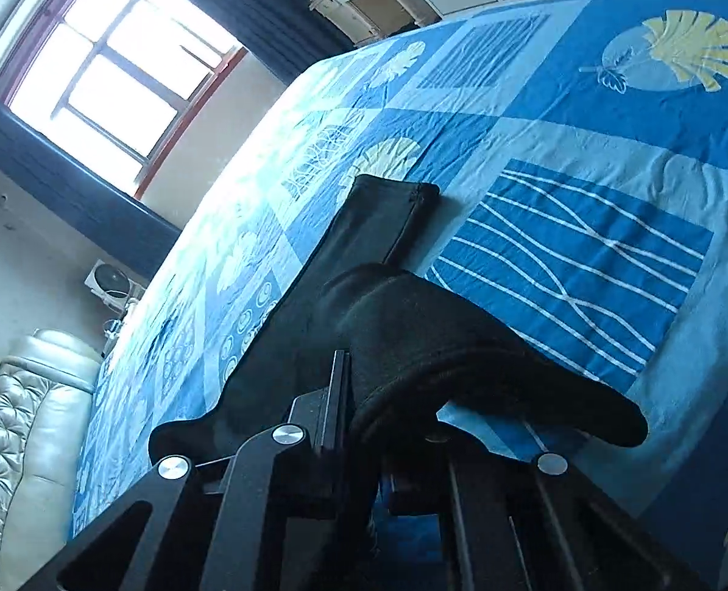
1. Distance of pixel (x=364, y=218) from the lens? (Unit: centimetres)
About 33.5 cm.
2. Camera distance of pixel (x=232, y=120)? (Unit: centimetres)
About 268.6 cm.
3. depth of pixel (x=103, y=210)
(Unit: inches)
About 95.4 in.
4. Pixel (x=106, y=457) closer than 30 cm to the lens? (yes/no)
No.
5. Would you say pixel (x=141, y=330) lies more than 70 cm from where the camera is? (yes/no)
Yes.
